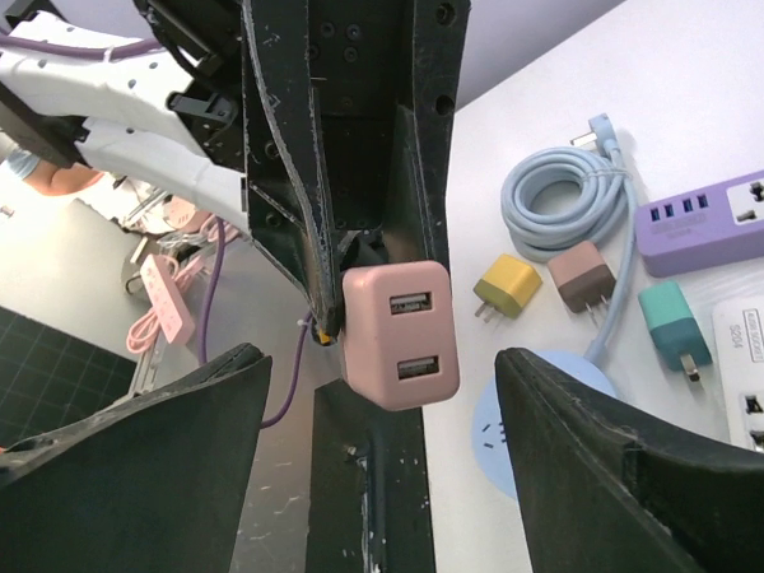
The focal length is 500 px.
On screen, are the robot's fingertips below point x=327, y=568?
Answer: no
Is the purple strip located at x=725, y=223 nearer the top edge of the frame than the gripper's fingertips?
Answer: yes
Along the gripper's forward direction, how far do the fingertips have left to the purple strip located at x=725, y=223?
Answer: 16.6 cm
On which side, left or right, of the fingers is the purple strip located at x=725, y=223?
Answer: right
